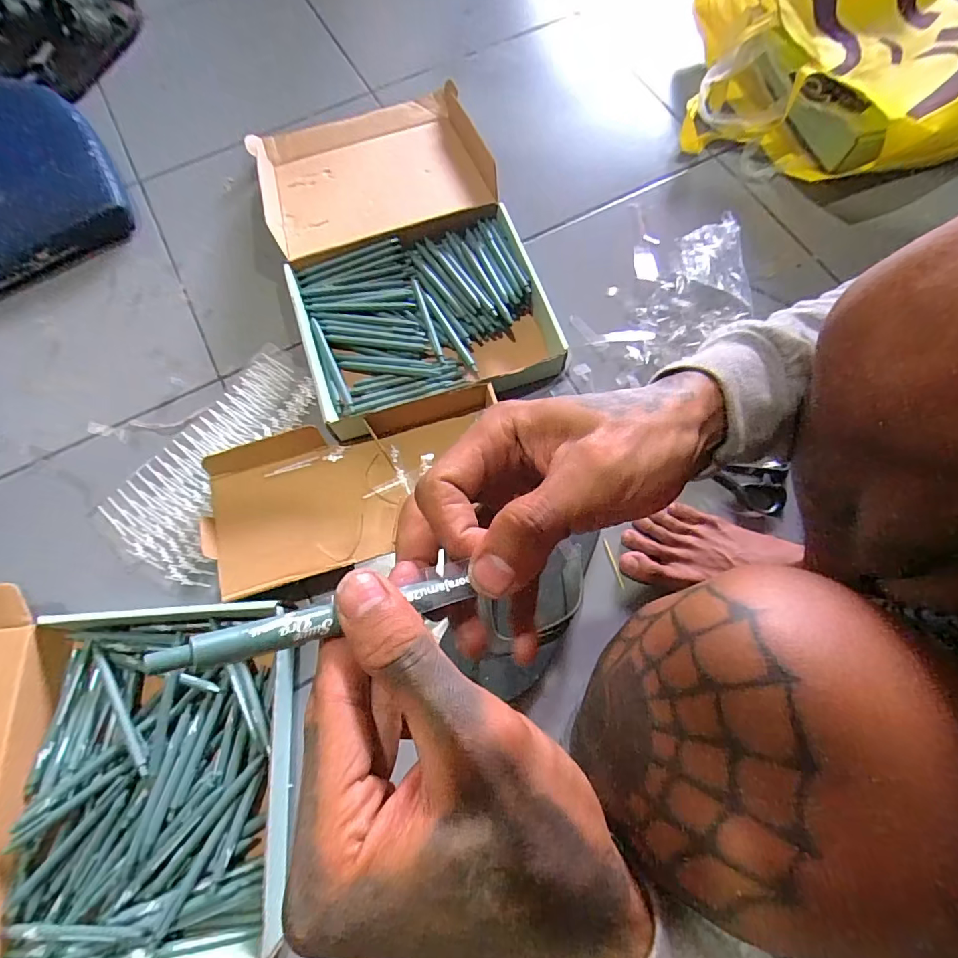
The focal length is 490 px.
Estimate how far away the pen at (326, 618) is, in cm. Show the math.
Edges: (142, 668), (471, 585)
Actual size parallel to the image plane ≈ 11.2 cm
Size in the image = √((471 - 142)² + (668 - 585)²) = 339 px
Depth = focal length · actual size / size in the image = 490 · 11.2 / 339 = 16.2 cm
